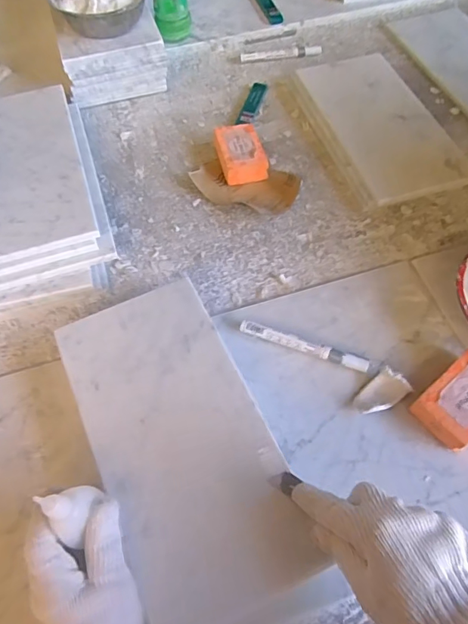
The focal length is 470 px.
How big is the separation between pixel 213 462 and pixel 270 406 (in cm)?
10.2

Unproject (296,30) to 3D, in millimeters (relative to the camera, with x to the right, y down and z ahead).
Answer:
(116, -526, 871)

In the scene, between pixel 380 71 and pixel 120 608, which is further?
pixel 380 71

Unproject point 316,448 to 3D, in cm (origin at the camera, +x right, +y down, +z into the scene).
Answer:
(8.2, 13.6, 46.2)

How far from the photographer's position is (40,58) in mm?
799

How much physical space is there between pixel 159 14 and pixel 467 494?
0.849 m

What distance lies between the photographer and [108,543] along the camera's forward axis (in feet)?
1.182

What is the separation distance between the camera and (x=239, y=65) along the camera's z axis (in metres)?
0.818

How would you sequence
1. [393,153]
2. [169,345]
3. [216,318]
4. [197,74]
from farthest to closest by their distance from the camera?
[197,74], [393,153], [216,318], [169,345]

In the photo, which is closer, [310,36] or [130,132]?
[130,132]

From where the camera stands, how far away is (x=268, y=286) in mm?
573

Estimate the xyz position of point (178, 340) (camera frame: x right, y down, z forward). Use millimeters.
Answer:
(-55, 28, 465)

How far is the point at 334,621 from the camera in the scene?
398 mm

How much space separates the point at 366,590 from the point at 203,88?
0.752 m

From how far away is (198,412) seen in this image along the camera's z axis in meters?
0.429

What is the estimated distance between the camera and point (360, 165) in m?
0.648

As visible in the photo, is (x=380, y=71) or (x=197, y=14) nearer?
(x=380, y=71)

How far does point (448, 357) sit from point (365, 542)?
0.246 m

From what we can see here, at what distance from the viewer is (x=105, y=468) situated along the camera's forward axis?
0.408 metres

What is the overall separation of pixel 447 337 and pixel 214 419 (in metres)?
0.285

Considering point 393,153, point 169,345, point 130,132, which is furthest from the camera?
point 130,132

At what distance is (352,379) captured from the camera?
0.486 meters

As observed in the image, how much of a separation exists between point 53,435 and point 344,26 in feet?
2.854
